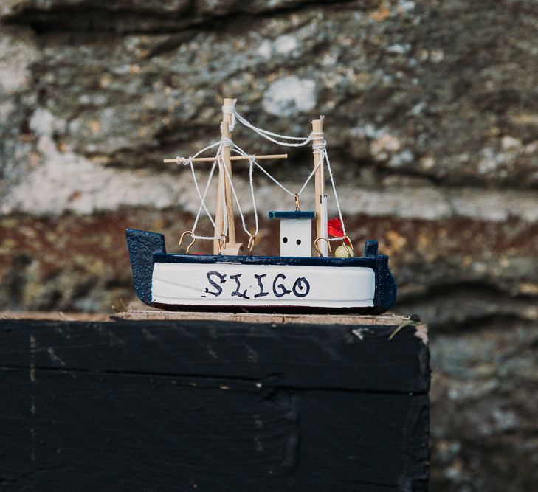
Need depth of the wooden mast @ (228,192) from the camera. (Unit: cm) Around 41.1 centimeters
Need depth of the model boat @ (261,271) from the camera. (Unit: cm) Around 37.7 centimeters
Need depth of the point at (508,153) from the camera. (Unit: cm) Around 50.8 centimeters
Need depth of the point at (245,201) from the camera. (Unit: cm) Around 51.0 centimeters
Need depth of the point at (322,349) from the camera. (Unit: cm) Around 32.5 centimeters
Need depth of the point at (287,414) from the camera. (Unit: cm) Around 32.5 centimeters
